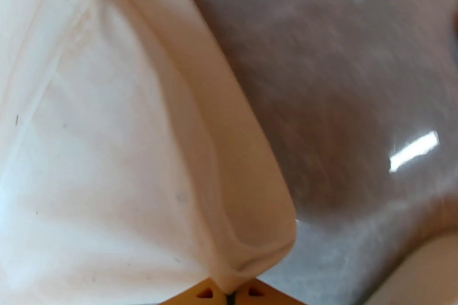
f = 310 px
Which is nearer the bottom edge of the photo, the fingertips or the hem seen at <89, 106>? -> The fingertips
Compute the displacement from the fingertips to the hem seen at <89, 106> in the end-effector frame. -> Left: 0.055 metres, up: 0.041 metres, forward: 0.046 metres
